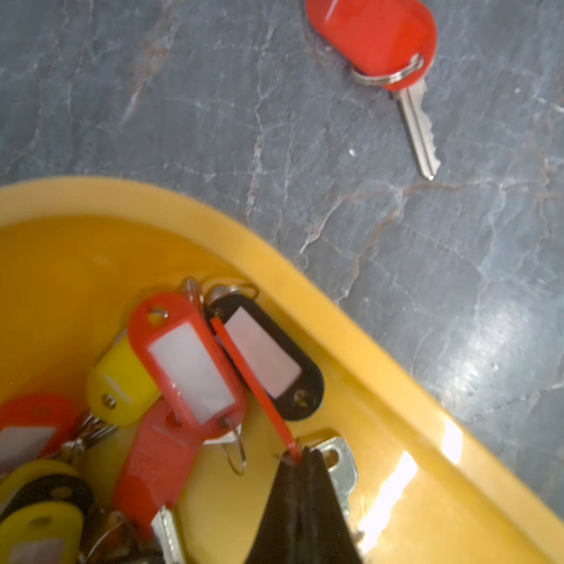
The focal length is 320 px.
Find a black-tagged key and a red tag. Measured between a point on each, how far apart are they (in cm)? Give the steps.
Black-tagged key: pixel (286, 371), depth ≈ 10.4 cm
Red tag: pixel (29, 426), depth ≈ 9.8 cm
Offset across the image ≈ 8.1 cm
Depth offset = 10.4 - 9.8 = 0.6 cm
Distance = √(offset across the image² + depth offset²) = √(8.1² + 0.6²) = 8.1 cm
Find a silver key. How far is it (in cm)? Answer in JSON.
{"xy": [408, 97], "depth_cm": 11.1}
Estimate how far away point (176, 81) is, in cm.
11.3
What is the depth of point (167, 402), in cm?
10.6
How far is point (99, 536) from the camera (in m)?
0.103
